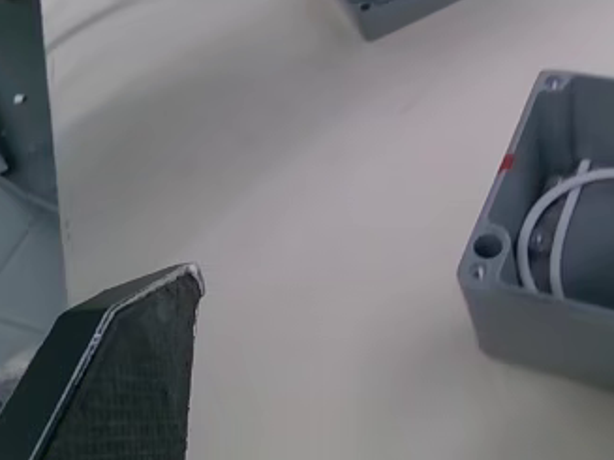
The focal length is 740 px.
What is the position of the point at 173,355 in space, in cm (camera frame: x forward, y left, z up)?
(9.7, 1.7, -1.6)

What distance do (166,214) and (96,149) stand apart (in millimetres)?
53

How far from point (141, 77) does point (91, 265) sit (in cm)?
9.8

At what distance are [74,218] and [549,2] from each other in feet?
0.697

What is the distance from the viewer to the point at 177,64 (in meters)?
0.331

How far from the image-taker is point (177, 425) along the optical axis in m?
0.093

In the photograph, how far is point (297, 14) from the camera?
1.087ft

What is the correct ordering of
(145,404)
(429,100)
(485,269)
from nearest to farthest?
(145,404) < (485,269) < (429,100)

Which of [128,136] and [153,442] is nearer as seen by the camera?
[153,442]

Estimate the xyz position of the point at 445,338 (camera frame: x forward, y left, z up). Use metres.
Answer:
(0.215, -0.041, -0.032)

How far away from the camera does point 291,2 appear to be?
13.25 inches

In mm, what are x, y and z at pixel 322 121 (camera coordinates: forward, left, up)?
(290, -6, 43)

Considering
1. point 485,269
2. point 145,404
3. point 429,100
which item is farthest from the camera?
point 429,100

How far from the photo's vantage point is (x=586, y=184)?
0.222 metres

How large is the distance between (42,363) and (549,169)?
0.192 meters

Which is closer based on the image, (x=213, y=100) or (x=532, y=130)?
(x=532, y=130)

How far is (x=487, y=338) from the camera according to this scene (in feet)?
0.654

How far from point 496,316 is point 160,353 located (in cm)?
11.3

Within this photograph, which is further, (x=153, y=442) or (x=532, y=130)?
(x=532, y=130)

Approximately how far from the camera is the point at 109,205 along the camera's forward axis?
0.290 metres

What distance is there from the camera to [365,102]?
290mm

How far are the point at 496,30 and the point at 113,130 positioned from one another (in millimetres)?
165

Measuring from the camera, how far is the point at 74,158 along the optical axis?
1.021 feet
